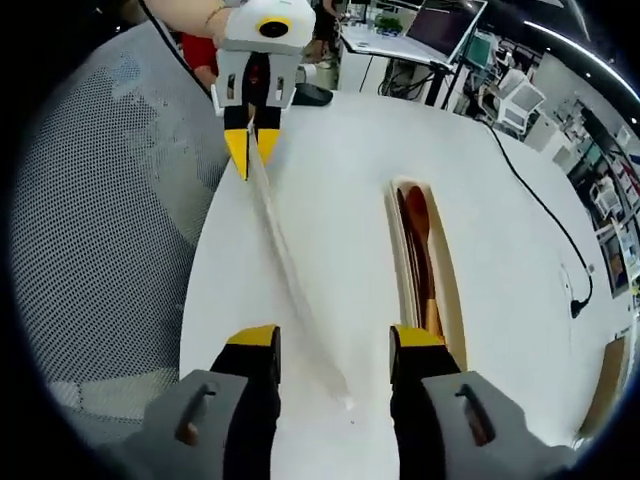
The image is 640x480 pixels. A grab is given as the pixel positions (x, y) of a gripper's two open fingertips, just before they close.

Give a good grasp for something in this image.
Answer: [[256, 217], [287, 204]]

